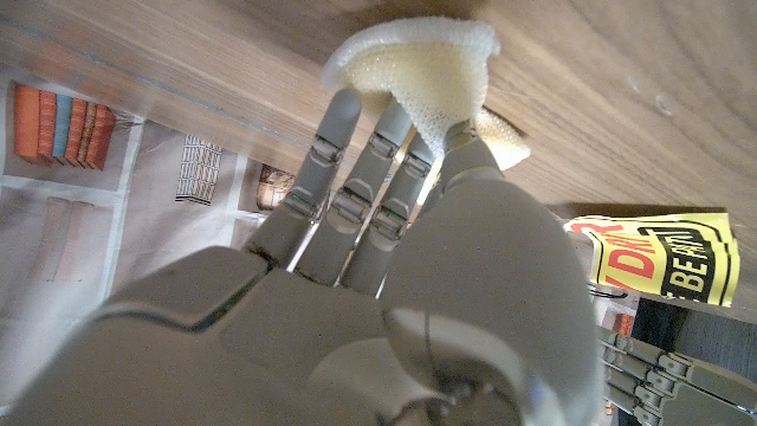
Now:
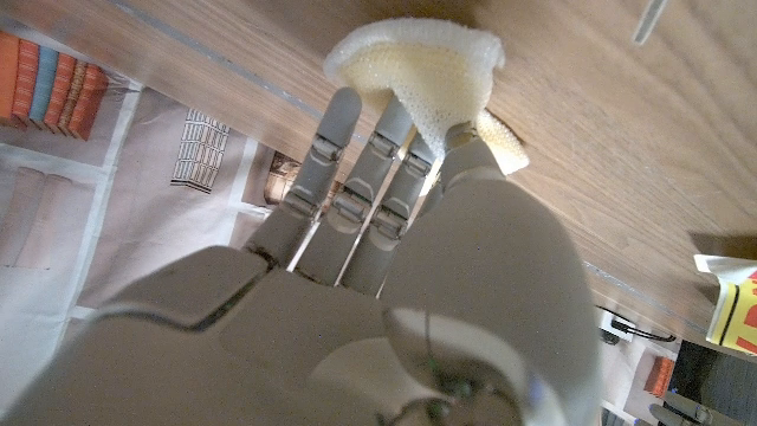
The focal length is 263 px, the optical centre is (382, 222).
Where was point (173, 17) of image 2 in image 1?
[183, 86]
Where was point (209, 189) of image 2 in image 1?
[209, 202]
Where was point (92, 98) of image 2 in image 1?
[104, 134]
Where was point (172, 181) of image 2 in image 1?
[176, 198]
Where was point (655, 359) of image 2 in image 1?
[616, 316]
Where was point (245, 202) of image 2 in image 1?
[241, 210]
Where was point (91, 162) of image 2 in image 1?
[108, 188]
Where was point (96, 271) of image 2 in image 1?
[120, 279]
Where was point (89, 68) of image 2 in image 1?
[98, 108]
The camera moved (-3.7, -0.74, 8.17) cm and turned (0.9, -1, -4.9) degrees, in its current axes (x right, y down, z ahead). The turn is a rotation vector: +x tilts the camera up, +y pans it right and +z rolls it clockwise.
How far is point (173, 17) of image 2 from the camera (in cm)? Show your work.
Same point in image 1: (183, 86)
Lens distortion: small, but non-square pixels can throw off triangulation
Estimated depth ≈ 16.8 cm
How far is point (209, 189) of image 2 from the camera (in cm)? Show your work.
Same point in image 1: (209, 202)
Lens distortion: small
Without the rotation = (209, 202) rotated by (-0.9, 1, 4.9) degrees = (218, 192)
Parallax in x = 218 - 209 = 9 px, too small to triangulate
Estimated depth ≈ 43.5 cm
